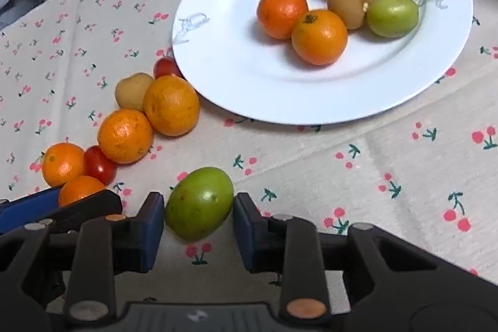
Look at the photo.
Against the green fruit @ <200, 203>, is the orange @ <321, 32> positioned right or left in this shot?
right

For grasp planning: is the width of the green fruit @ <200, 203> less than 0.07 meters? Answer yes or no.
yes

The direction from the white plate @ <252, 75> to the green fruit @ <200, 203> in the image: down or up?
down

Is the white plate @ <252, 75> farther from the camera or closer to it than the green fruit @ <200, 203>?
farther

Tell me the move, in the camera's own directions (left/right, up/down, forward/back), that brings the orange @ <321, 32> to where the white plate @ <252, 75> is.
left 0.033 meters, down 0.020 meters and forward 0.030 meters

